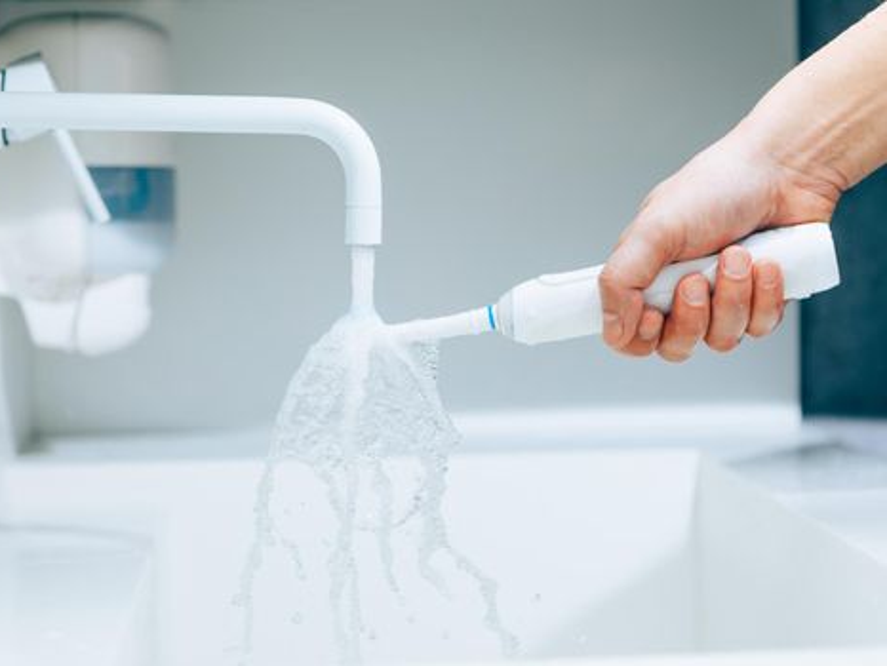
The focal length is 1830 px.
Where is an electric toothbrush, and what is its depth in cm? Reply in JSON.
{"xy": [585, 307], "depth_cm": 88.7}
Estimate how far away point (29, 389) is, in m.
1.211
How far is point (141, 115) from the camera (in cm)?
90.4
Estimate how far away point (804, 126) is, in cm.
95.5
